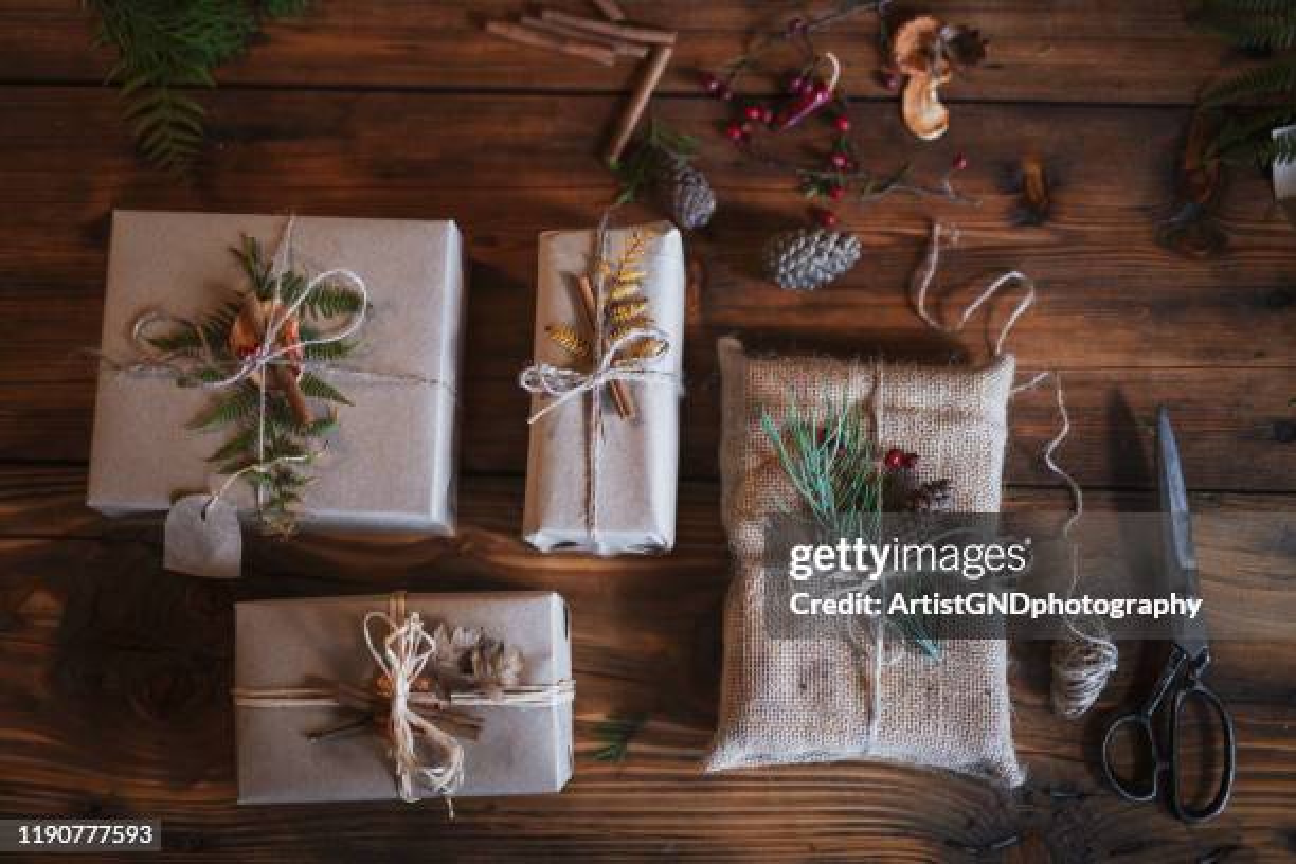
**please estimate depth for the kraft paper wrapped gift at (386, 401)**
82.4 cm.

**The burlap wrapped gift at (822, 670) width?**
It's about 16.4 cm across.

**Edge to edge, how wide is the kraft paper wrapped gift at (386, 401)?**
Probably around 20.6 cm.

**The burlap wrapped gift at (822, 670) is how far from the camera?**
Estimated at 83.1 cm.

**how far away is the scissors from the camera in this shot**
It's roughly 85.4 cm from the lens.

